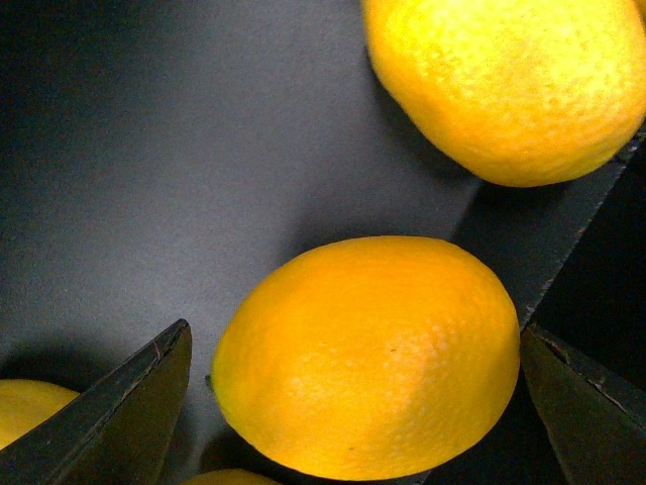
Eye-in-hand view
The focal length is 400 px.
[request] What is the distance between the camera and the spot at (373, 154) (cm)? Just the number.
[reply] 13.6
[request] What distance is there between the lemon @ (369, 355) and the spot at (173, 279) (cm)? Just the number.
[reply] 9.1
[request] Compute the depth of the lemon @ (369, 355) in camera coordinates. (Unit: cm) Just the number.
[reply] 8.7
